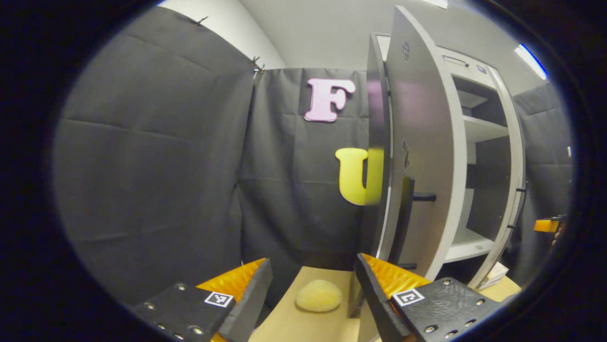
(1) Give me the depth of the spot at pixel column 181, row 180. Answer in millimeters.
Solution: Close to 585 mm.
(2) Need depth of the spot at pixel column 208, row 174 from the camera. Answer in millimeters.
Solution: 717 mm.
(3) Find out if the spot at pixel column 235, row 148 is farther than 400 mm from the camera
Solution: yes
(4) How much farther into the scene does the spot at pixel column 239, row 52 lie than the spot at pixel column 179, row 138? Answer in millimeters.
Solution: Roughly 277 mm.
